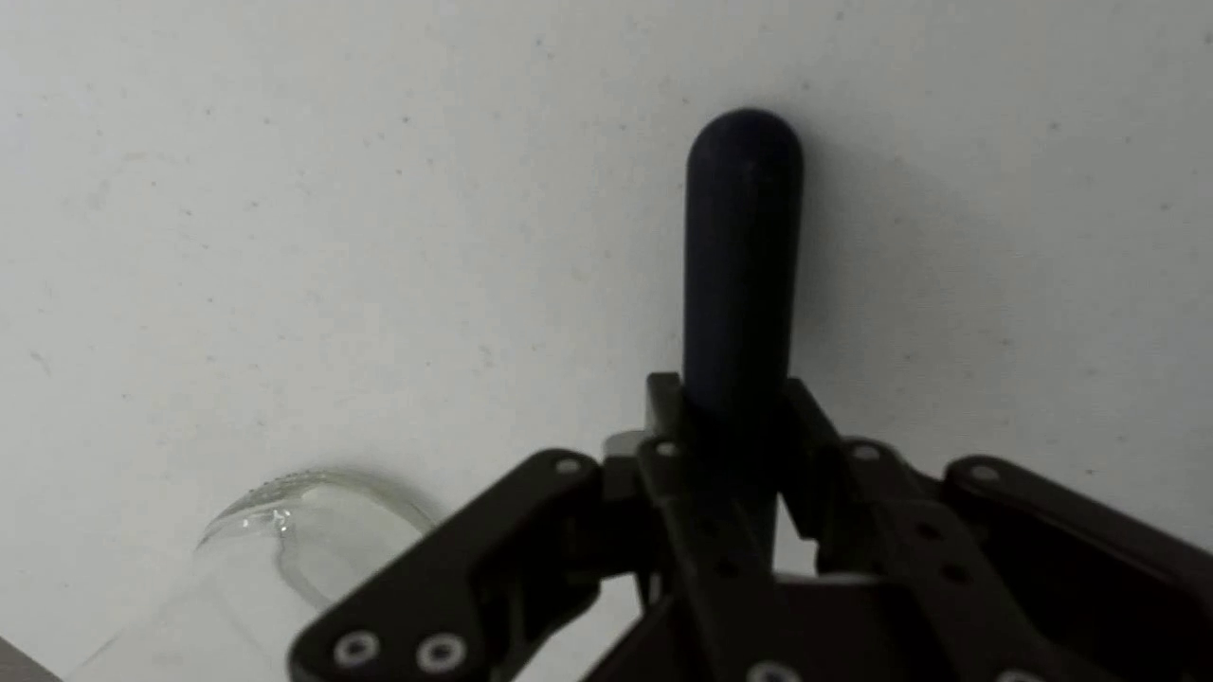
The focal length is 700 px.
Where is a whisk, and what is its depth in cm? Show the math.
Location: (742, 256)
Edges: (727, 430), (749, 109)
Apparent size = sqrt((749 - 727)^2 + (430 - 109)^2) = 322 px
Actual size ≈ 6.7 cm
Depth = focal length * actual size / apparent size = 700 * 6.7 / 322 = 14.6 cm
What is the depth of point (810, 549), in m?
0.199
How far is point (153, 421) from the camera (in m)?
0.237
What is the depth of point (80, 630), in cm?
31.7
